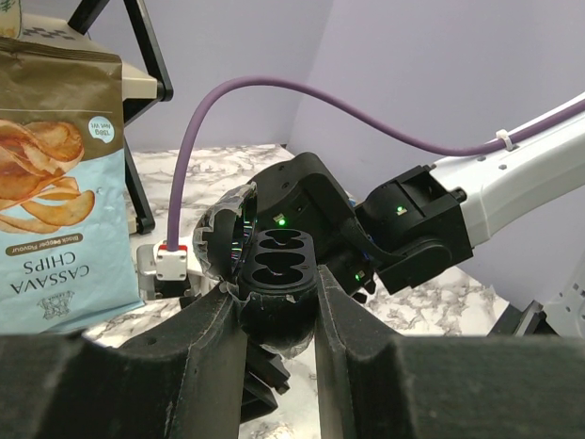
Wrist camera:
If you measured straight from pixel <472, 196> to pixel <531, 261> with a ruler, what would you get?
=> 0.591 metres.
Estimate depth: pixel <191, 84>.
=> 0.784 metres.
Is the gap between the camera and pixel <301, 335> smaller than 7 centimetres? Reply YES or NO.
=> NO.
